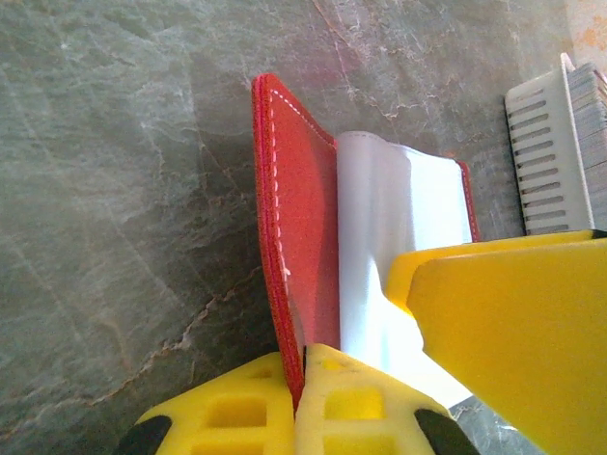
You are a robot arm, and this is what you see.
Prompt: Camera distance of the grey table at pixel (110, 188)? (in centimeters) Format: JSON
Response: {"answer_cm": 7.8}

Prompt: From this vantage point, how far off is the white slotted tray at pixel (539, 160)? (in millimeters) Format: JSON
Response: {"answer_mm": 264}

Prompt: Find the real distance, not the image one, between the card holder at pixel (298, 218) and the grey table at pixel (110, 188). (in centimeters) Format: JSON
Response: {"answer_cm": 4.1}

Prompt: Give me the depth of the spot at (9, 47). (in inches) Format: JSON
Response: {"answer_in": 2.7}

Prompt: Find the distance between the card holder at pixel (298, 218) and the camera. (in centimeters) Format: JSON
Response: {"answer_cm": 8.8}

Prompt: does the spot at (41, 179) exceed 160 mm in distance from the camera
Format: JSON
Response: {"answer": false}

